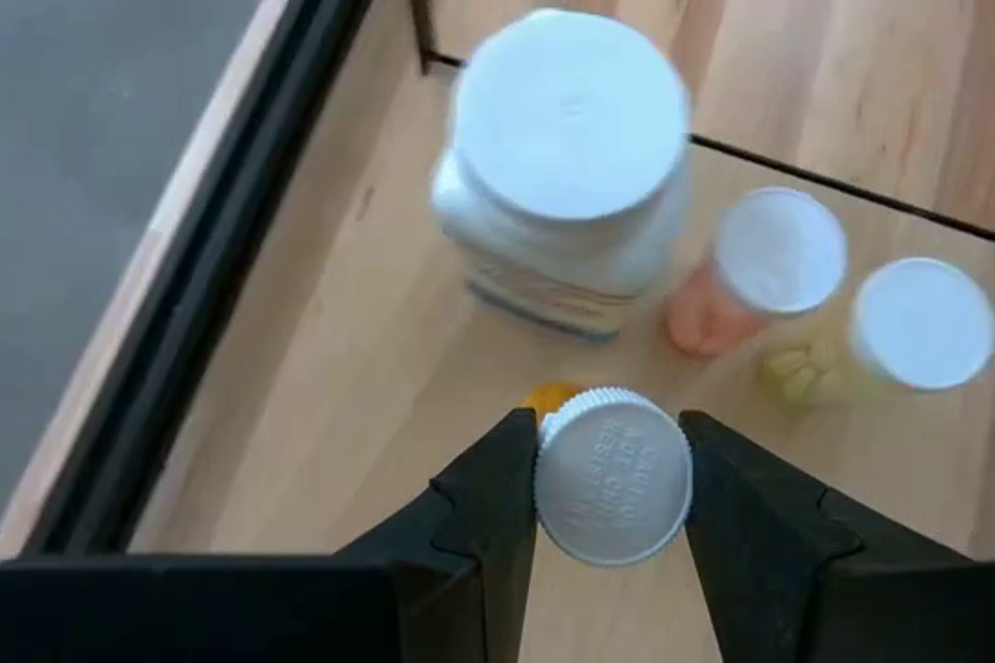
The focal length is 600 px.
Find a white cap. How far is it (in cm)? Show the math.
Pixel: (616, 452)
Endpoints: (613, 389), (613, 566)
Size in pixels = 566 - 389 = 177 px
Physical size: about 2.7 cm
Depth = focal length * physical size / size in pixels = 600 * 2.7 / 177 = 9.2 cm
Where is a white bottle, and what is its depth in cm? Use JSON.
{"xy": [562, 177], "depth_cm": 9.3}
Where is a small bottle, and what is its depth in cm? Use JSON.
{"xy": [767, 277], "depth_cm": 11.1}
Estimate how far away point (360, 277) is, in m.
0.195
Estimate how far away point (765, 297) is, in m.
0.110
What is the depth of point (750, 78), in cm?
22.9
